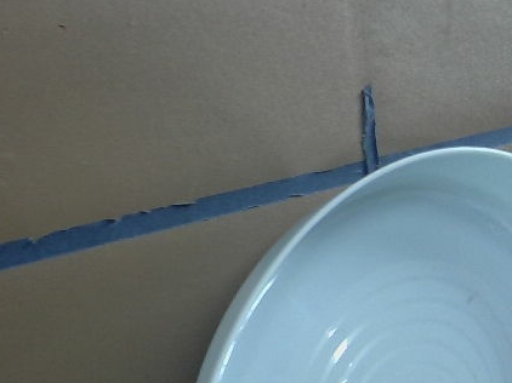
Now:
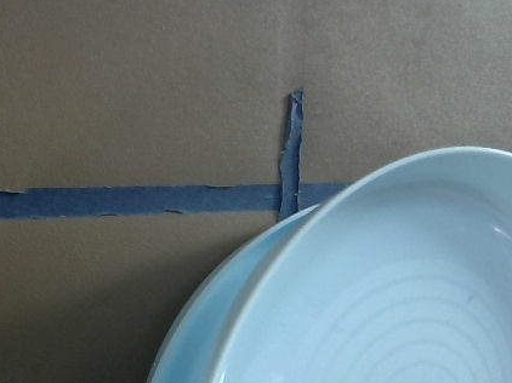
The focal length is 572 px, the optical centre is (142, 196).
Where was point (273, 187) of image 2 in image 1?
[361, 163]
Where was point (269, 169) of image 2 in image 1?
[356, 150]
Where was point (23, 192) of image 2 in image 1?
[194, 202]
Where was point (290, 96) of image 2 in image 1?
[363, 91]
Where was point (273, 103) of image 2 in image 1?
[352, 99]
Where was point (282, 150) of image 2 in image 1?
[363, 134]
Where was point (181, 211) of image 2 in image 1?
[300, 195]
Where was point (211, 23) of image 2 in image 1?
[301, 49]
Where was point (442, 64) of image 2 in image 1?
[465, 45]
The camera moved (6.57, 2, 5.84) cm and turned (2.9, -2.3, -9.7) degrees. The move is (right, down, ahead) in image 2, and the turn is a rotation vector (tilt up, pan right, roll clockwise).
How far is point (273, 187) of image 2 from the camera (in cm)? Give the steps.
In image 1: (361, 163)
Lens distortion: small
With the camera's turn undone = (361, 163) rotated by (-2.9, 2.3, 9.7) degrees = (388, 231)
Parallax in x = 388 - 273 = 115 px
Pixels from centre = 388 - 142 = 246 px
Depth = (focal length · move right - pixels from centre · move ahead) / parallax = (572 · 6.57 - 246 · 5.84) / 115 = (3758.04 - 1436.64) / 115 = 2321.4 / 115 = 20.2 cm
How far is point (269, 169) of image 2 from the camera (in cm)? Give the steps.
In image 1: (356, 150)
Lens distortion: small
With the camera's turn undone = (356, 150) rotated by (-2.9, 2.3, 9.7) degrees = (385, 218)
Parallax in x = 385 - 269 = 116 px
Pixels from centre = 385 - 142 = 243 px
Depth = (focal length · move right - pixels from centre · move ahead) / parallax = (572 · 6.57 - 243 · 5.84) / 116 = (3758.04 - 1419.12) / 116 = 2338.92 / 116 = 20.2 cm
